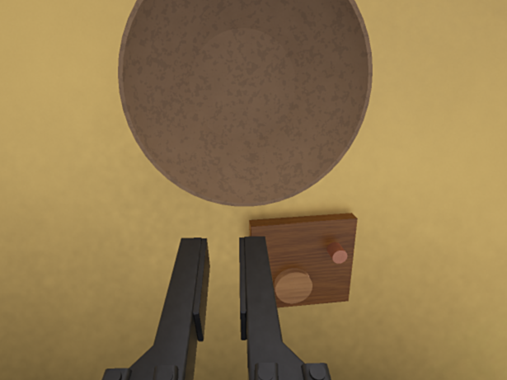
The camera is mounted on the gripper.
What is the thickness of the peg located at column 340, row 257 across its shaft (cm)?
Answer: 1.3
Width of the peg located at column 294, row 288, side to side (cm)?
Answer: 3.4
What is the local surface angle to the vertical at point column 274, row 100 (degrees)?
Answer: 90
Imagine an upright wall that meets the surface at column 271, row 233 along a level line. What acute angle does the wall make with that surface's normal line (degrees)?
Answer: 0
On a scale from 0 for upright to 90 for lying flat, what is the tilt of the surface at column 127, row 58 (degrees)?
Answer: 22
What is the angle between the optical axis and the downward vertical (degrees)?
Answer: 22
